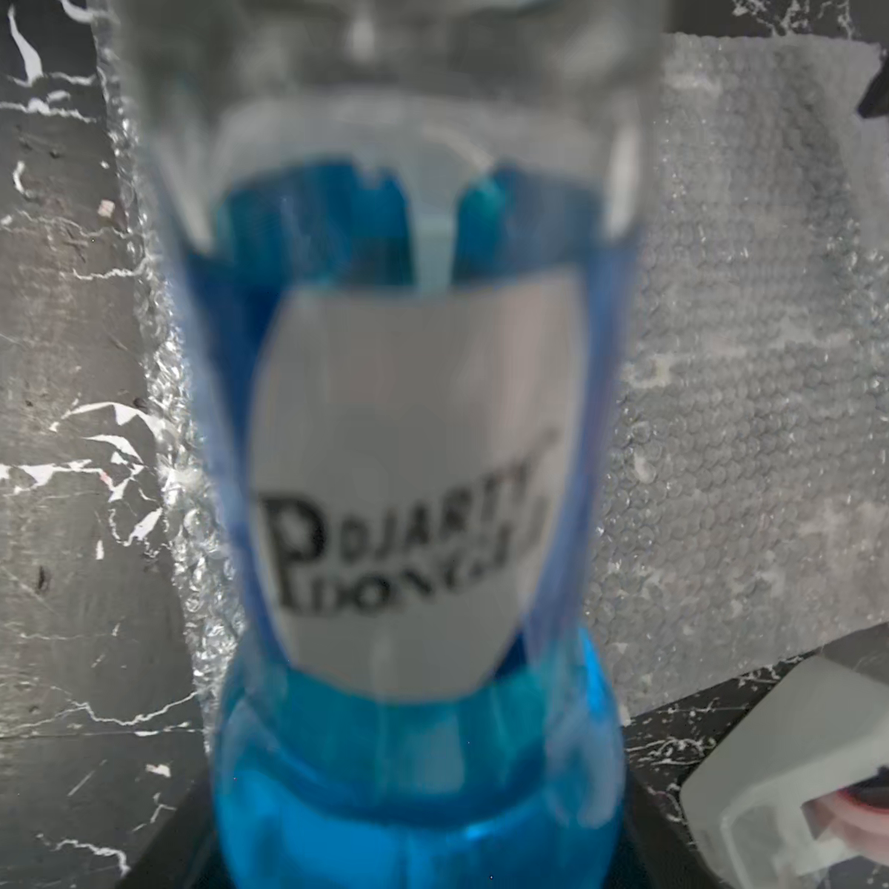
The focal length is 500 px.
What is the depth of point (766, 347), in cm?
27.7
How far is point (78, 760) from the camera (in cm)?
17.4
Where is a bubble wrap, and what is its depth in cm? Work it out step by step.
Pixel: (769, 479)
Endpoints: (742, 672), (832, 40)
Size in the image = sqrt((832 - 742)^2 + (672 - 40)^2) = 638 px
Physical size ≈ 35.1 cm
Depth = focal length * physical size / size in the image = 500 * 35.1 / 638 = 27.5 cm
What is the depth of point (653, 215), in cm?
25.5
